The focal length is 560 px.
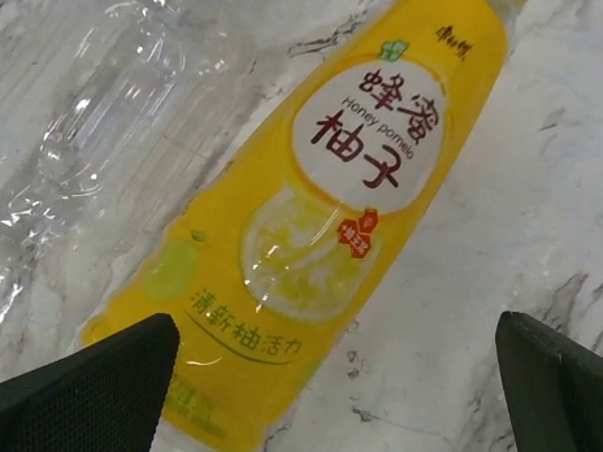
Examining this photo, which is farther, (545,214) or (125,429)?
(545,214)

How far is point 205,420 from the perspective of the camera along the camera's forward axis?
6.11 inches

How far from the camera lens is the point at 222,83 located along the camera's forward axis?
0.239 m

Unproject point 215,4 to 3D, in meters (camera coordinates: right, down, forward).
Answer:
(-0.035, -0.091, 0.242)

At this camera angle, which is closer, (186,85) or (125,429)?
(125,429)

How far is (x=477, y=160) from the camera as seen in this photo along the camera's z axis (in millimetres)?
234

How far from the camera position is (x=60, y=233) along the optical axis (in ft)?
0.765

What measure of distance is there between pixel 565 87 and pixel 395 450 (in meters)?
0.170

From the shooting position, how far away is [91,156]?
0.775ft

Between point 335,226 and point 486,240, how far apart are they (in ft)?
0.307

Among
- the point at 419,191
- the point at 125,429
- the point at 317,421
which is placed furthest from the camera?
the point at 317,421

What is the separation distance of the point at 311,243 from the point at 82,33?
0.478 ft

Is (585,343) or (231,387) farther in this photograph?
(585,343)

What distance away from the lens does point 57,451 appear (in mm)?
94

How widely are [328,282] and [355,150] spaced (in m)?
0.040

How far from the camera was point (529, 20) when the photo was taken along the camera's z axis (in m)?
0.240

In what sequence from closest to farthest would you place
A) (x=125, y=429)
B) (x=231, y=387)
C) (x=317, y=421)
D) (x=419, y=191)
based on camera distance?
(x=125, y=429), (x=231, y=387), (x=419, y=191), (x=317, y=421)

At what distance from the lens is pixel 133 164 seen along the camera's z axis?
0.236 metres

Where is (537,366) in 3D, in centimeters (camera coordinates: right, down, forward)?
(5.0, 3.0, 11.3)

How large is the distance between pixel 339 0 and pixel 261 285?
141 millimetres

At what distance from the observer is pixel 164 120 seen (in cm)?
23.8

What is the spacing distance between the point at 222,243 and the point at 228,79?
0.327ft

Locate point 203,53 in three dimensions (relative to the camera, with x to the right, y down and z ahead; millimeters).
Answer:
(-39, -70, 240)
